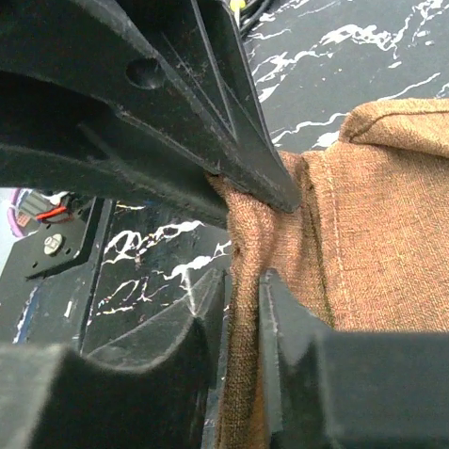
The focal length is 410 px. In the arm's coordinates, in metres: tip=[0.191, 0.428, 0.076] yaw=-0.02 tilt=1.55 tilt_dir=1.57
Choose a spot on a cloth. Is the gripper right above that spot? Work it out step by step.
Cloth: at (422, 246)
Going straight down, the gripper lands at: (239, 275)
Gap right in the image ≈ 0.062 m
Gap up in the image ≈ 0.018 m
Image right, in the arm's axes = (cos(yaw), sin(yaw)) = (cos(-0.02), sin(-0.02)) = (1.000, -0.020)
Image up, in the arm's axes = (-sin(yaw), cos(yaw)) = (0.020, 1.000)
Move = gap right × image right + gap up × image up = 0.062 × (1.000, -0.020) + 0.018 × (0.020, 1.000) = (0.062, 0.017) m
Goal = tip + move = (0.191, 0.428) + (0.062, 0.017) = (0.253, 0.445) m
Length of the move = √(0.062² + 0.017²) = 0.064 m
Lined up (within 0.02 m)? 0.064 ≥ 0.02, so no
